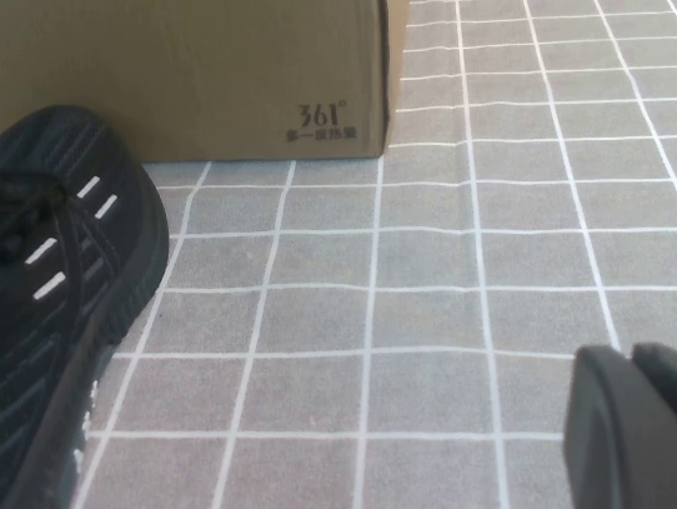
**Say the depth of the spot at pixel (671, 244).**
34 centimetres

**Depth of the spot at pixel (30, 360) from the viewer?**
26 centimetres

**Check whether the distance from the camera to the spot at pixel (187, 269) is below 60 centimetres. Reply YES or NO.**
YES

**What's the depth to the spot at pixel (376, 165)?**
40 centimetres

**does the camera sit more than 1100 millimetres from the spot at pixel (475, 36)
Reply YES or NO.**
NO

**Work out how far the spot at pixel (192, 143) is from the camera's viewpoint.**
41 centimetres

